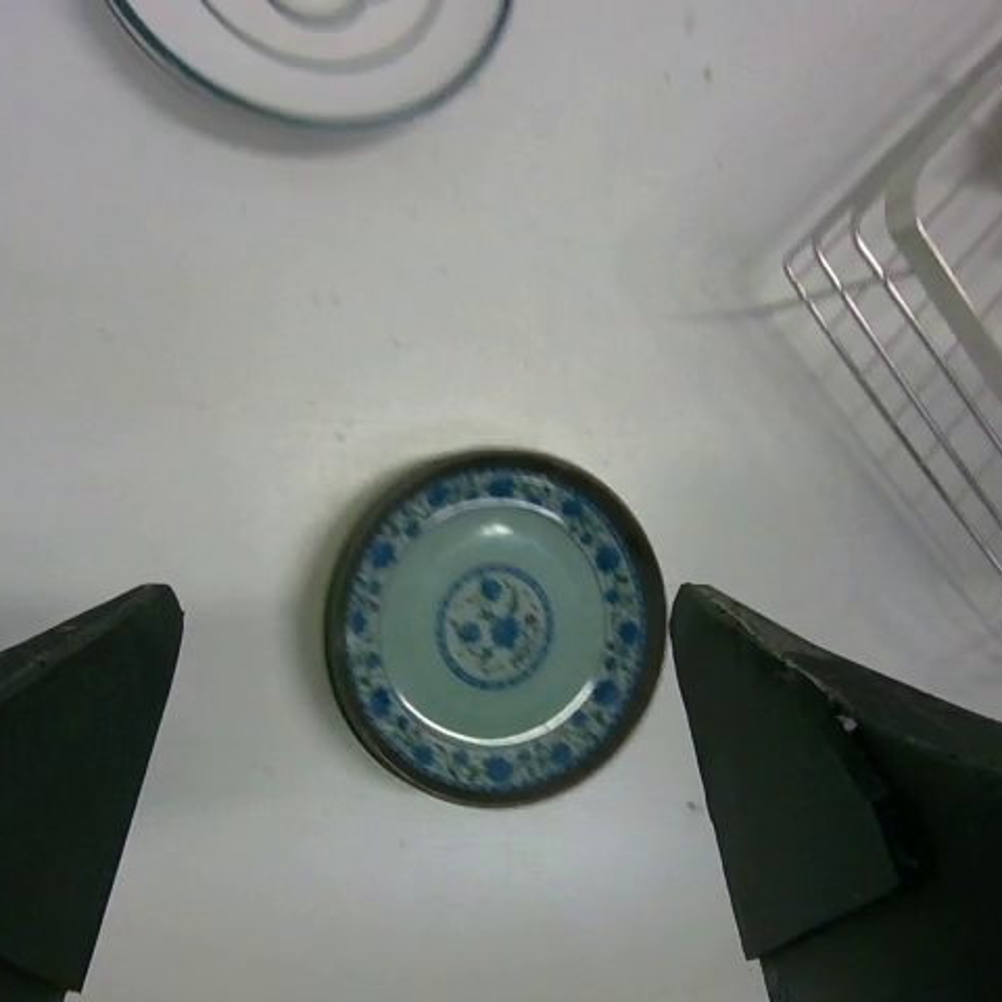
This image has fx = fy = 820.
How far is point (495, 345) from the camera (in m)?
0.366
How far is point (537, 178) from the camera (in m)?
0.375
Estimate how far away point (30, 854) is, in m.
0.099
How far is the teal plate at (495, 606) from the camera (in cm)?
33.9
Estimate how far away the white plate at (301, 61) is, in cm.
33.8
